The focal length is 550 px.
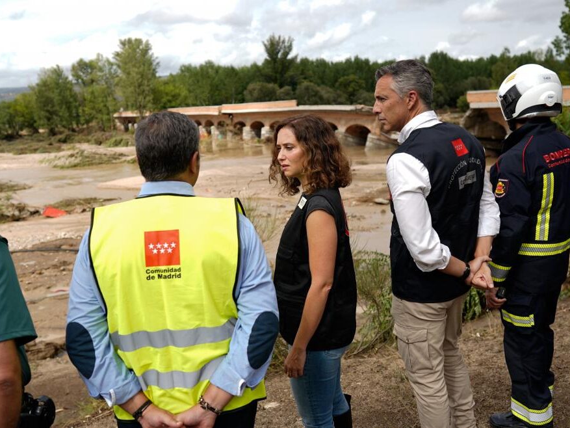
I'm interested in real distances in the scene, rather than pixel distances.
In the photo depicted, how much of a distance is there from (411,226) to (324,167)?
465 millimetres

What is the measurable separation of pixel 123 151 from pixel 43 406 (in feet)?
137

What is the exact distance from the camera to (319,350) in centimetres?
244

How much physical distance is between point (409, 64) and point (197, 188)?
59.4 feet

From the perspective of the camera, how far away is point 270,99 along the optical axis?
68.0 meters

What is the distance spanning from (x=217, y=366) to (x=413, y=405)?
6.88 feet

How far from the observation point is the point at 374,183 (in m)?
20.4

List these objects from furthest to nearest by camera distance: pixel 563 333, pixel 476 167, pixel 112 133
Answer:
pixel 112 133
pixel 563 333
pixel 476 167

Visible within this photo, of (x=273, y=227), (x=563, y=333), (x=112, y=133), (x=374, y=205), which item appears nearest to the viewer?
(x=563, y=333)

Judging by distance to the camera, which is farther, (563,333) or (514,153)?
(563,333)

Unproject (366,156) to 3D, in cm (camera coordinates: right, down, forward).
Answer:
(474, -337, 3251)

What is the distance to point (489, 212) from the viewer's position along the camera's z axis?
9.02ft

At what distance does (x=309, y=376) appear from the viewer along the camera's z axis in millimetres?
2478

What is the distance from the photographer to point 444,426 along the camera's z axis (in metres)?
2.59

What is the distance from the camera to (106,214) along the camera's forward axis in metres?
1.79

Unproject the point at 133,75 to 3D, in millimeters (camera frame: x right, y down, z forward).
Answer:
(-16179, -14829, 58470)

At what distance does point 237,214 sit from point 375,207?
1457 cm

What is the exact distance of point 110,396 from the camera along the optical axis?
178cm

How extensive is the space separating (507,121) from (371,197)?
46.9 feet

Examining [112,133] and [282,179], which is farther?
[112,133]

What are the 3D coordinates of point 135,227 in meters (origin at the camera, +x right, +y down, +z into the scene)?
(-0.48, 0.04, 1.75)

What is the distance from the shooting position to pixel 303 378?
2.49m

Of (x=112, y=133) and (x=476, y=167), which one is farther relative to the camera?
(x=112, y=133)
